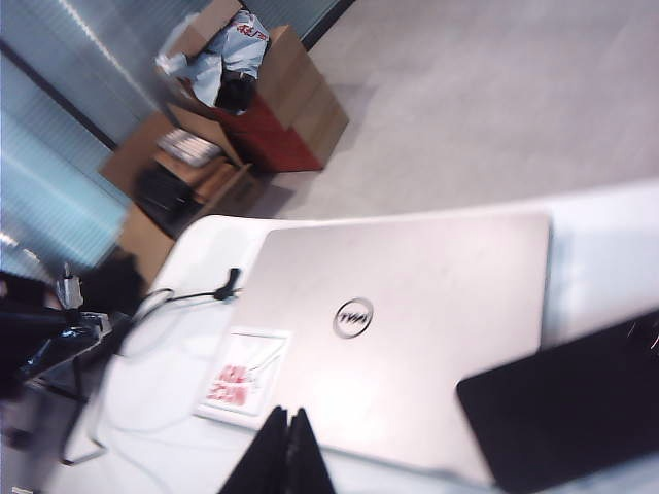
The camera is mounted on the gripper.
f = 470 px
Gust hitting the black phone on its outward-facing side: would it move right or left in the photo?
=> left
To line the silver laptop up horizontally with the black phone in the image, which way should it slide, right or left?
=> right
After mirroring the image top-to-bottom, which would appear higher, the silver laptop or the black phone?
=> the black phone
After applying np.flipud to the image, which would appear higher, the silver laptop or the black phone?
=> the black phone
